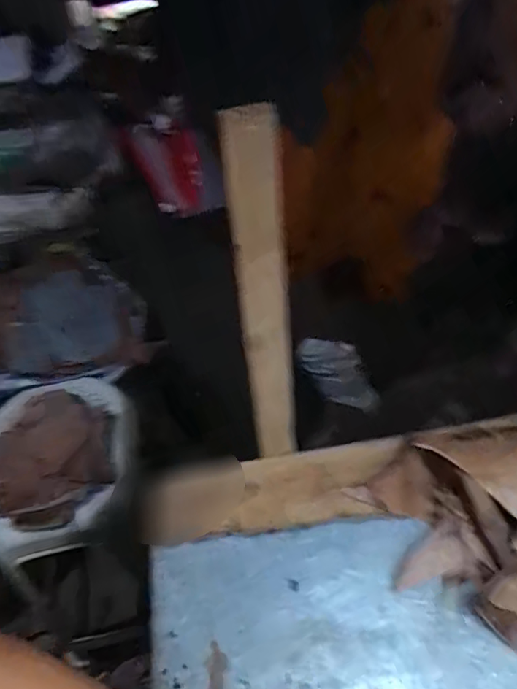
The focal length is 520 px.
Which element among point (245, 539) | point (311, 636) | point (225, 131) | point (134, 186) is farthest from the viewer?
point (134, 186)

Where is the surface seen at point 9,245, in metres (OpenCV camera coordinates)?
(-0.659, -0.262, 1.397)

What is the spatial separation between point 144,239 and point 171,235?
73mm

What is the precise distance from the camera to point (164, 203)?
3.738 ft

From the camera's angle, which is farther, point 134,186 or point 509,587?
point 134,186

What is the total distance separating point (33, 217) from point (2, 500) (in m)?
0.730

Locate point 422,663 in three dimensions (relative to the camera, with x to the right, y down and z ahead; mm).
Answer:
(145, 282, 457)

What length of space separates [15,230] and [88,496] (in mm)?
795

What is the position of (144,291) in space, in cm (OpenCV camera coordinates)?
(-28.8, -13.4, 132.8)

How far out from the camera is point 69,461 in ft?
2.943

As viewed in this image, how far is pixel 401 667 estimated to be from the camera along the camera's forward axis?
455mm

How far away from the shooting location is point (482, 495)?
492 millimetres

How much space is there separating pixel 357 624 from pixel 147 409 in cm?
94.5

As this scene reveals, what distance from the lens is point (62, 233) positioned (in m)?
1.361

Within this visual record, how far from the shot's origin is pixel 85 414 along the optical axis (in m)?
0.948

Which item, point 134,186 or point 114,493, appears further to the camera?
point 134,186

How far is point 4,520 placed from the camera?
835 mm

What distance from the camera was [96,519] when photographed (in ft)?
2.809

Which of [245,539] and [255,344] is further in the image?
[245,539]

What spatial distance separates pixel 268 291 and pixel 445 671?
0.365 metres

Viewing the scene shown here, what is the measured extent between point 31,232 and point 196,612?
1.155 meters

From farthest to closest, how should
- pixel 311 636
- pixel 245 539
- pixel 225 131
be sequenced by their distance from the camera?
pixel 245 539
pixel 311 636
pixel 225 131

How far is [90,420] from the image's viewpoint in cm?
93.9
